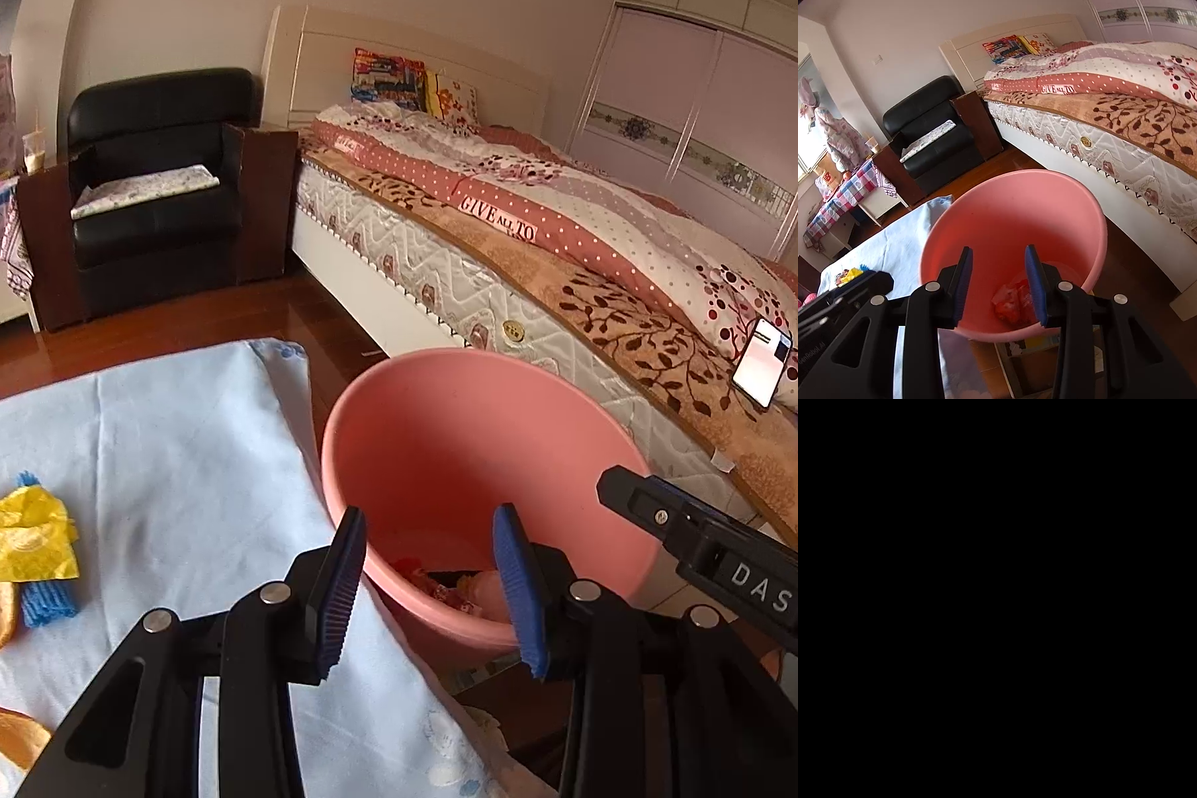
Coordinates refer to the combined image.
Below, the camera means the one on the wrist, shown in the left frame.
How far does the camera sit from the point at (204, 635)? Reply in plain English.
The z-distance from the camera to the point at (204, 635) is 7 cm.
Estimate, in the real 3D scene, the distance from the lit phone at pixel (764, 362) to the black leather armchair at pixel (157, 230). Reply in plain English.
The distance of the lit phone at pixel (764, 362) from the black leather armchair at pixel (157, 230) is about 145 cm.
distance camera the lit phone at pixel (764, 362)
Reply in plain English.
From the viewpoint of this photo, the lit phone at pixel (764, 362) is 42 cm away.
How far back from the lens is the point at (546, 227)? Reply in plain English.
The point at (546, 227) sits 60 cm from the camera.
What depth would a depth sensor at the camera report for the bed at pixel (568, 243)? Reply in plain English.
Judging by eye, the bed at pixel (568, 243) is 58 cm from the camera.
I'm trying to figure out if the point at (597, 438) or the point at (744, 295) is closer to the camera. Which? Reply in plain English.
The point at (597, 438) and the point at (744, 295) differ in depth, and the closer of them is the point at (597, 438).
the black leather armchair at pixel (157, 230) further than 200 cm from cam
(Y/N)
N
